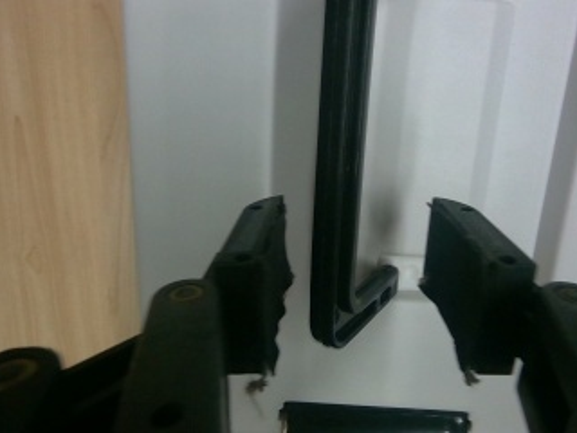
1. Distance of point (491, 276) relative to point (512, 289)? I need it in centimeters. Digits only.
0.5
2. Which has more distance from the camera: point (543, 314) or point (197, 24)?
point (197, 24)
3. Distance of point (462, 139) from the lens? I need it in centimeters. Digits only.
13.3
4. Camera distance of point (269, 130)? I need it in centimeters. Digits only.
13.5
5. Which of these two is further from the camera: point (491, 276), point (302, 65)?
point (302, 65)
